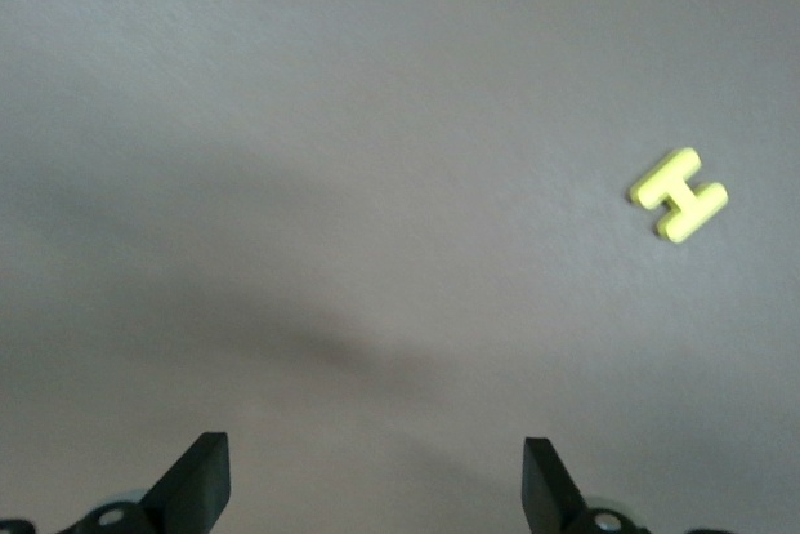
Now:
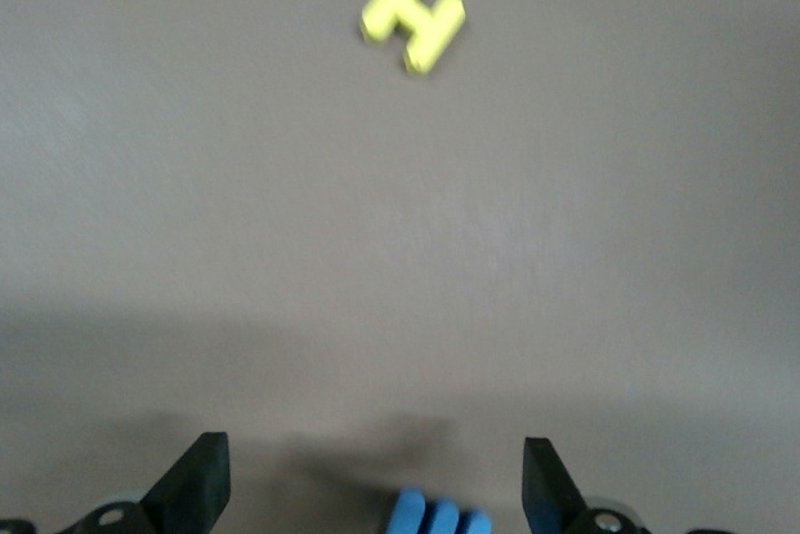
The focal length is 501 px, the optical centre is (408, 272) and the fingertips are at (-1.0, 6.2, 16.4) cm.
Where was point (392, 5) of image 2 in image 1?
[663, 186]
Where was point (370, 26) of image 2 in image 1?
[642, 201]
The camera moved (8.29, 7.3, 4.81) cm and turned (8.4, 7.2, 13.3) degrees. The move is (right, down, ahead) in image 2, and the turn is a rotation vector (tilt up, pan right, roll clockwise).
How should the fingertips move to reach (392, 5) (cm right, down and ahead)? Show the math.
In image 1: (663, 186)
Lens distortion: small
Without the rotation = (663, 186) rotated by (-8.4, -7.2, -13.3) degrees = (568, 217)
Disparity in y = 217 - 5 = 212 px
Pixels from centre = 217 - 272 = -55 px
Depth = (focal length · move down - pixels from centre · move ahead) / disparity = (501 · 7.3 - (-55) · 4.81) / 212 = (3657.3 - (-264.55)) / 212 = 3921.85 / 212 = 18.5 cm
Right of the camera = (x - centre x) · depth / focal length = (392 - 408) · 18.5 / 501 = -0.6 cm
Down from the camera = (y - centre y) · depth / focal length = (5 - 272) · 18.5 / 501 = -9.9 cm
Offset = (right, down, depth) - fingertips = (-0.6, -9.9, 18.5) - (-1.0, 6.2, 16.4) = (0.4, -16.1, 2.1) cm
Would closing now pinch that exact spot? no
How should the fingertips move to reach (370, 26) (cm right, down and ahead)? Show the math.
In image 1: (642, 201)
Lens distortion: small
Without the rotation = (642, 201) rotated by (-8.4, -7.2, -13.3) degrees = (554, 234)
Disparity in y = 234 - 26 = 208 px
Pixels from centre = 234 - 272 = -38 px
Depth = (focal length · move down - pixels from centre · move ahead) / disparity = (501 · 7.3 - (-38) · 4.81) / 208 = (3657.3 - (-182.78)) / 208 = 3840.08 / 208 = 18.5 cm
Right of the camera = (x - centre x) · depth / focal length = (370 - 408) · 18.5 / 501 = -1.4 cm
Down from the camera = (y - centre y) · depth / focal length = (26 - 272) · 18.5 / 501 = -9.1 cm
Offset = (right, down, depth) - fingertips = (-1.4, -9.1, 18.5) - (-1.0, 6.2, 16.4) = (-0.4, -15.3, 2.1) cm
Would closing now pinch that exact spot? no
